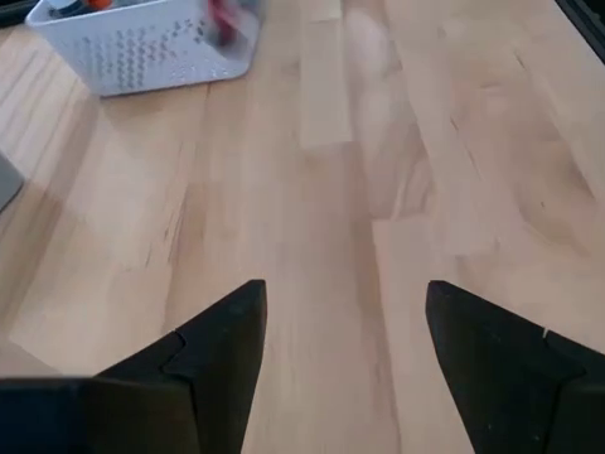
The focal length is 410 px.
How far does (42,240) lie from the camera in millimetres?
331

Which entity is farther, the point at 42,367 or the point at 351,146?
the point at 351,146

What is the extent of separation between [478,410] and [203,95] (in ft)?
1.275

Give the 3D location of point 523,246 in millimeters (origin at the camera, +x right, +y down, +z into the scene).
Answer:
(135, 12, 245)

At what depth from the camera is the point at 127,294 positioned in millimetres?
283

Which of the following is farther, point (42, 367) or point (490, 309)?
point (42, 367)

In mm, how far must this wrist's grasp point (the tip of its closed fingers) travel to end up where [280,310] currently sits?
149

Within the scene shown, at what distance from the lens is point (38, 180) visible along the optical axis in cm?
37.9

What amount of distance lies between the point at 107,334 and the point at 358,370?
0.164 m

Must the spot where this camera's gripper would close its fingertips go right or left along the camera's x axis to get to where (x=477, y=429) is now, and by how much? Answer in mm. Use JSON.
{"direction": "right", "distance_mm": 23}

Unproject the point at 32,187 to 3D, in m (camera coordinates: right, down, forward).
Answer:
(-0.246, -0.036, 0.375)

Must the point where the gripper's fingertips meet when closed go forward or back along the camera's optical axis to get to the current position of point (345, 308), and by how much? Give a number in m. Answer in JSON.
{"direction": "forward", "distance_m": 0.135}

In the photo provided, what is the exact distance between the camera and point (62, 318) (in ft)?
0.924

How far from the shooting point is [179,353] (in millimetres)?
67

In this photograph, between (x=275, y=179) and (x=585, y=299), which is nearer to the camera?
(x=585, y=299)

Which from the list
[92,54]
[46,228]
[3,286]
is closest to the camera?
[3,286]

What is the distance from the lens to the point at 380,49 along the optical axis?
0.392 metres

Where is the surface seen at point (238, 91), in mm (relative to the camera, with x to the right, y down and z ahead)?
(-61, -131, 398)

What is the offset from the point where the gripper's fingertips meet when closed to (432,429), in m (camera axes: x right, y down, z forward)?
(0.052, 0.080, 0.089)

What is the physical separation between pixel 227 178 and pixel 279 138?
0.186ft

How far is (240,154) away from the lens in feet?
1.129

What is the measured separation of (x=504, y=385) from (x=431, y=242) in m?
0.195

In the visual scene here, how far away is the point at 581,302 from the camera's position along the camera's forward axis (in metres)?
0.218

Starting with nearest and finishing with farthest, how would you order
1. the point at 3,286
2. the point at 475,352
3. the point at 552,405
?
the point at 552,405 → the point at 475,352 → the point at 3,286

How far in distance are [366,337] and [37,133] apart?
15.78 inches

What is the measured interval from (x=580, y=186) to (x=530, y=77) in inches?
4.67

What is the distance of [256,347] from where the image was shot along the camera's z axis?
9.5 centimetres
